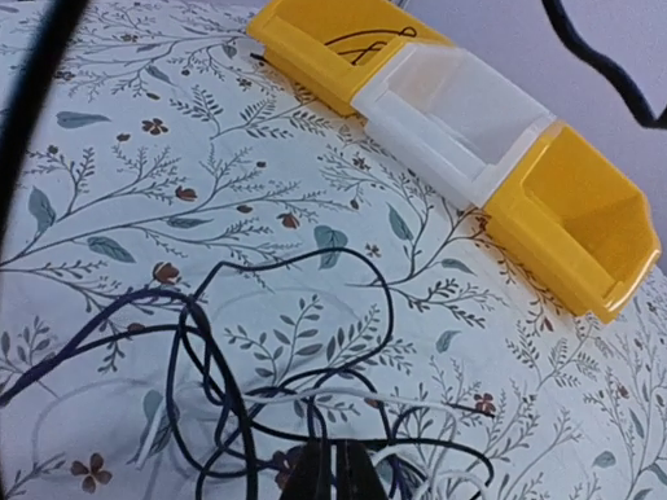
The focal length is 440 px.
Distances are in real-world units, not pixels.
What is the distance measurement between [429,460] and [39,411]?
0.15 meters

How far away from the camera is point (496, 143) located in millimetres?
407

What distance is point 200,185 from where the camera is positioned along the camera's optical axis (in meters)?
0.22

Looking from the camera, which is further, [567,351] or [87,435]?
[567,351]

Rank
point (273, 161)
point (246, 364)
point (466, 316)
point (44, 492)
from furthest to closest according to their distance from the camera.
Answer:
point (273, 161) > point (466, 316) > point (246, 364) > point (44, 492)

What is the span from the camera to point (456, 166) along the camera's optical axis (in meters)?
0.28

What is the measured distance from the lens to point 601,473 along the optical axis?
194 millimetres

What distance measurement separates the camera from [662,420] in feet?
0.82

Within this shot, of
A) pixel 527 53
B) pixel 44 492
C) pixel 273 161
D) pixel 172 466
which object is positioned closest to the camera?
pixel 44 492

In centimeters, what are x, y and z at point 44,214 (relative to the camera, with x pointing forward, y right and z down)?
(16.6, -12.7, -1.5)

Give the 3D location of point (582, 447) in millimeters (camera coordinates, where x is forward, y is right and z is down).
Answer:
(203, 138, 111)

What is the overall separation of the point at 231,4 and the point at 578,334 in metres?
0.53

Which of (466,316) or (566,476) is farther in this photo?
(466,316)

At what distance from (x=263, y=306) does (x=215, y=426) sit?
2.36 inches

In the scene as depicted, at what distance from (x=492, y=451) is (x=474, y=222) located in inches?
7.24

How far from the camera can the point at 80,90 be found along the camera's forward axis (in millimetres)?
234

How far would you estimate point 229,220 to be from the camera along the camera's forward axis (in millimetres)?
214

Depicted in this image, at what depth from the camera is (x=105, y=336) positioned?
5.72 inches

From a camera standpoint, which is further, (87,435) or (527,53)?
(527,53)

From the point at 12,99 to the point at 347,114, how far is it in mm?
246

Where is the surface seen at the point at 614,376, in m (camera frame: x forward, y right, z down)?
(0.262, 0.199, 0.091)

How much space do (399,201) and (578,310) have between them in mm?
152

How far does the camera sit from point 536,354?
24.3 cm
